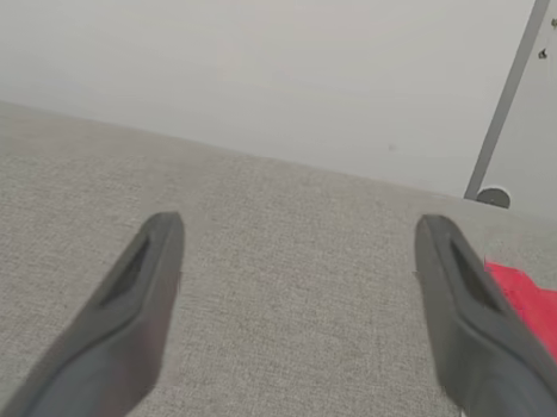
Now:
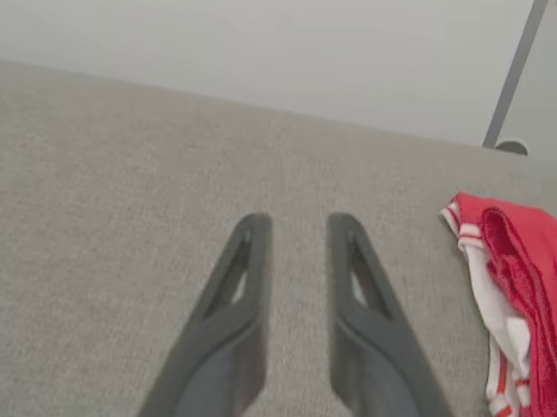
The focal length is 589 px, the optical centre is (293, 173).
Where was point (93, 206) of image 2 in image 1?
[69, 259]
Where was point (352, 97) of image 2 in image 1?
[337, 142]
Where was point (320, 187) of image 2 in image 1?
[298, 241]
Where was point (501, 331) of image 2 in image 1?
hidden
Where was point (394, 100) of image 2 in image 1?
[378, 147]
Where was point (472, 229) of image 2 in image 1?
hidden
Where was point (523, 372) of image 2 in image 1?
out of view
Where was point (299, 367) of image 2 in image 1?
out of view
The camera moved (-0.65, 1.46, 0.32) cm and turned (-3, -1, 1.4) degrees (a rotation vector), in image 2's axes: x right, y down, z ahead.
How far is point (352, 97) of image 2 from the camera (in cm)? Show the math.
Same point in image 1: (337, 142)
Lens distortion: small
With the camera's turn undone = (337, 142) rotated by (3, 1, -1.4) degrees = (346, 110)
Parallax in y = 110 - 97 = 13 px
Pixels from centre = 110 - 173 = -63 px
Depth = (focal length × move down - pixels from centre × move ahead) / parallax = (589 × 1.46 - (-63) × 0.32) / 13 = (859.94 - (-20.16)) / 13 = 880.1 / 13 = 67.7 cm
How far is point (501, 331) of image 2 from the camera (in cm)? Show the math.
Same point in image 1: hidden, so can't triangulate
Depth by eye ≈ 28.0 cm
